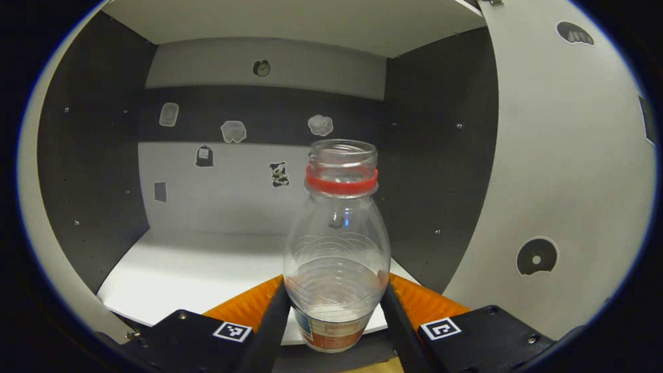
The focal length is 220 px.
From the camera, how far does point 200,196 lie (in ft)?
1.150

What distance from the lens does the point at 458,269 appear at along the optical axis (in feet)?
0.685

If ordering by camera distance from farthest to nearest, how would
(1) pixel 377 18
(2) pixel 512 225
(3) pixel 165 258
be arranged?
(3) pixel 165 258 > (1) pixel 377 18 > (2) pixel 512 225

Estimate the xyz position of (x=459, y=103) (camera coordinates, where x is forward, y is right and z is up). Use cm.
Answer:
(21.5, 16.2, 11.7)

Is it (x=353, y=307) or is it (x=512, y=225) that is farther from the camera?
(x=512, y=225)

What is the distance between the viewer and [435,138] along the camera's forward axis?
0.267 m

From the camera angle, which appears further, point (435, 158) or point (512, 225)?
point (435, 158)

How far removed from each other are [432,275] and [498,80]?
0.967 ft

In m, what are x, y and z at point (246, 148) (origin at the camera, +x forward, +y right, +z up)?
(0.353, -0.152, 0.074)

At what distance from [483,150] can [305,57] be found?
0.344 meters

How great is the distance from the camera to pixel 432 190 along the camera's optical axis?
27.6 centimetres

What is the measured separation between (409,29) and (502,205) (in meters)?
0.299

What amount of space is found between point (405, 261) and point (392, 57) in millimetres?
443

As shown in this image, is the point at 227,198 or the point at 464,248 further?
the point at 227,198

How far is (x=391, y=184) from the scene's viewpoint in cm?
38.0

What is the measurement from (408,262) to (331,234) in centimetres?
28.4

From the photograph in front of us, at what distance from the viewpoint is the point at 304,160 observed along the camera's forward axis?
39.0 cm

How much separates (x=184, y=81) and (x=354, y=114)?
340mm

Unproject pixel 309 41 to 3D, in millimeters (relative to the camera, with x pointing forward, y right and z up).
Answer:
(315, -44, 311)

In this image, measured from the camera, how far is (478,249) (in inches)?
7.22

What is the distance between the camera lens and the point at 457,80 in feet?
0.689

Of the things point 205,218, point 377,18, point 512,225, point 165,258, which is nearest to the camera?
point 512,225

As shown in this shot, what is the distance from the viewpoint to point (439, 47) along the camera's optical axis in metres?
0.227
